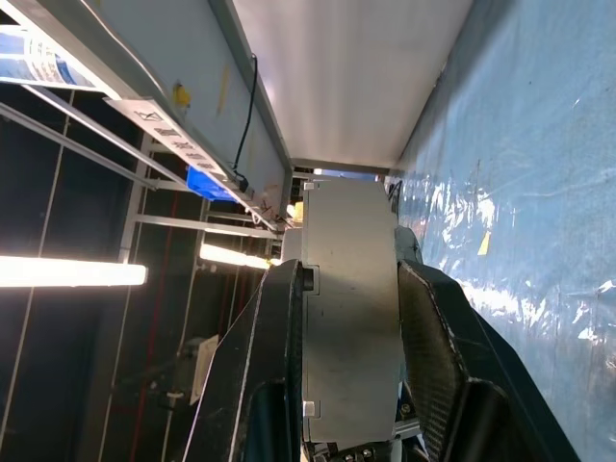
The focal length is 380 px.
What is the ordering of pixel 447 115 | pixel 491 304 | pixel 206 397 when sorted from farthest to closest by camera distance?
pixel 447 115, pixel 491 304, pixel 206 397

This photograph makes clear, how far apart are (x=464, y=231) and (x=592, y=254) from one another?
0.251 m

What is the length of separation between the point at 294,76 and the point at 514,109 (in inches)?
22.72

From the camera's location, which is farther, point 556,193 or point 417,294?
point 556,193

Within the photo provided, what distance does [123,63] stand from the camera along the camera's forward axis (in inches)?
13.19

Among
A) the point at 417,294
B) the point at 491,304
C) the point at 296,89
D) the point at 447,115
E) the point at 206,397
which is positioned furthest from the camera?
the point at 296,89

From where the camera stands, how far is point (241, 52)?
69.7cm

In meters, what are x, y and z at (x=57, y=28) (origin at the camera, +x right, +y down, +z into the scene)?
(-0.181, -0.153, 0.277)

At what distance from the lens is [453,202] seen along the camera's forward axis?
0.539 metres

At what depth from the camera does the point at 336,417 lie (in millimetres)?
102

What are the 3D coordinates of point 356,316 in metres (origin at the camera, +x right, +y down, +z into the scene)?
(0.013, 0.020, 0.094)

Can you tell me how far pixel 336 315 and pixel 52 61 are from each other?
0.438 m

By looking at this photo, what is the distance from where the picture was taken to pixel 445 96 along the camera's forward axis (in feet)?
2.229

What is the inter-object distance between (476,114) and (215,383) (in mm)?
512

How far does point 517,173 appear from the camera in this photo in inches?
13.45

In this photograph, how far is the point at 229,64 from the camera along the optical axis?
0.684 metres

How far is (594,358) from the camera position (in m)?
0.211

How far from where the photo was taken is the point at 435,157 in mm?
700

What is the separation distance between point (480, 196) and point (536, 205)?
0.136 meters

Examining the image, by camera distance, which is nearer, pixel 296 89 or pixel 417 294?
pixel 417 294

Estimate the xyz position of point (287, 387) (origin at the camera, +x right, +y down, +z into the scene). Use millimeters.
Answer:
(-2, 24, 61)

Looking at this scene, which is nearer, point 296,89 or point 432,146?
point 432,146

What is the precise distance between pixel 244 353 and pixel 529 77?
386mm
